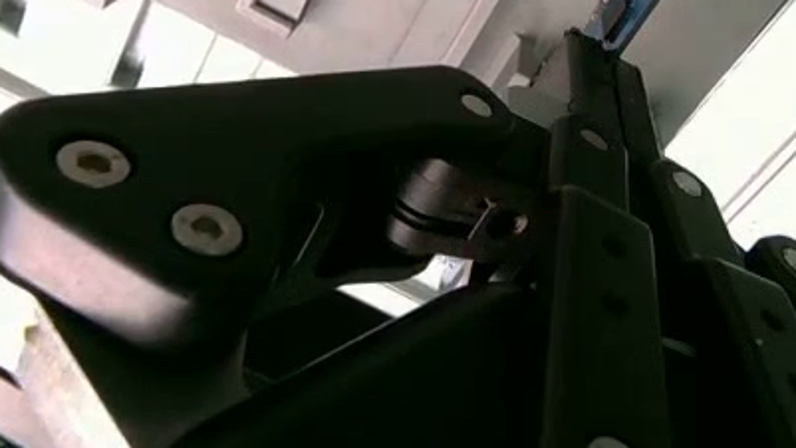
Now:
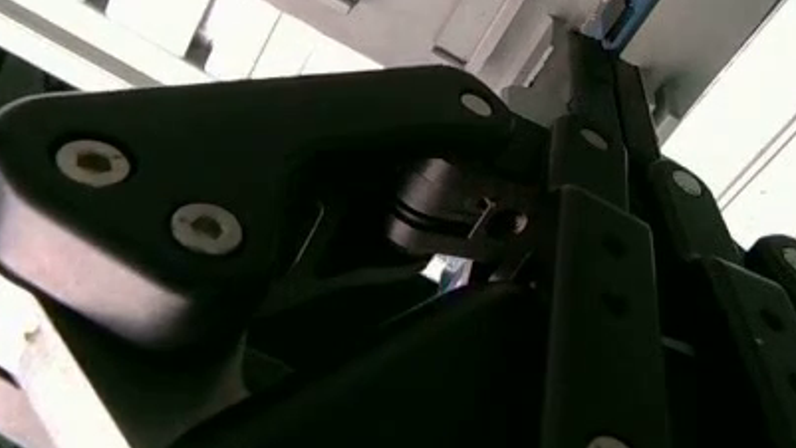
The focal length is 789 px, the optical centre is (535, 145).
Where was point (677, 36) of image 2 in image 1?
[661, 56]
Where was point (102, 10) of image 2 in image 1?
[14, 32]
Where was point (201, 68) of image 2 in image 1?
hidden
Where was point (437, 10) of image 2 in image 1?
[391, 30]
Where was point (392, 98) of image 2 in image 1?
on the gripper
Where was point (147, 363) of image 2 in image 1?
on the gripper
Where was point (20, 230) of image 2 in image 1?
on the gripper
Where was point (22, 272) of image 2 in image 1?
on the gripper
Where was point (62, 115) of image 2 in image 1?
on the gripper
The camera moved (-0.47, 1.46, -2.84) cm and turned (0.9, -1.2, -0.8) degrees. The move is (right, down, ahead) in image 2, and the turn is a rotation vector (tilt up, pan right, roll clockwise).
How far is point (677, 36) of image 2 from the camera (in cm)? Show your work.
In image 1: (661, 56)
Lens distortion: small
With the camera's turn undone = (661, 56) rotated by (-0.9, 1.2, 0.8) degrees = (679, 70)
Shift in y = 70 - 36 = 34 px
Pixels from centre = 70 - 145 = -75 px
Depth = (focal length · move down - pixels from centre · move ahead) / shift = (789 · 1.46 - (-75) · (-2.84)) / 34 = (1151.94 - 213) / 34 = 938.94 / 34 = 27.6 cm
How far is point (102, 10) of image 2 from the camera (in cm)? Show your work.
In image 1: (14, 32)
Lens distortion: small
With the camera's turn undone = (14, 32) rotated by (-0.9, 1.2, 0.8) degrees = (40, 39)
Shift in x = 40 - 102 = -62 px
Pixels from centre = 40 - 535 = -495 px
Depth = (focal length · move right - pixels from centre · move ahead) / shift = (789 · (-0.47) - (-495) · (-2.84)) / (-62) = (-370.83 - 1405.8) / (-62) = -1776.63 / (-62) = 28.7 cm
